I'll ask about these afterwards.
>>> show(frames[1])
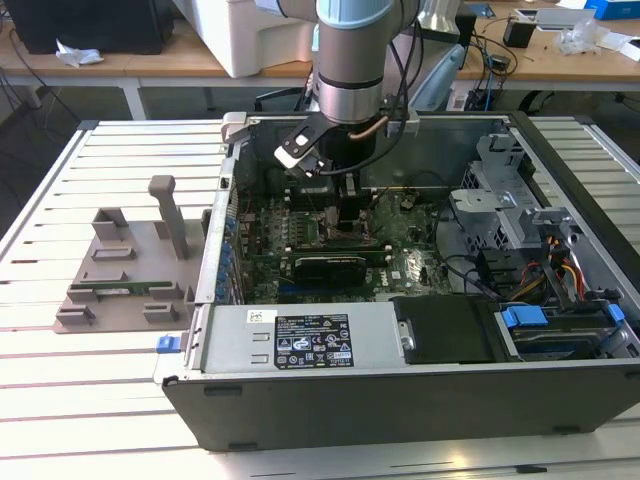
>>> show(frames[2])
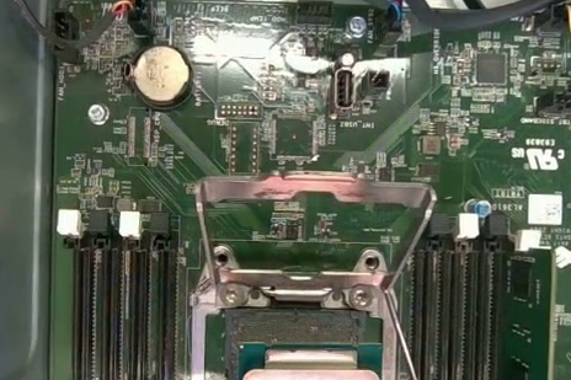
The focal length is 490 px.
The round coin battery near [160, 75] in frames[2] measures 0.023 meters across.
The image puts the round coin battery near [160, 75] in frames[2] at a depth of 0.177 meters.
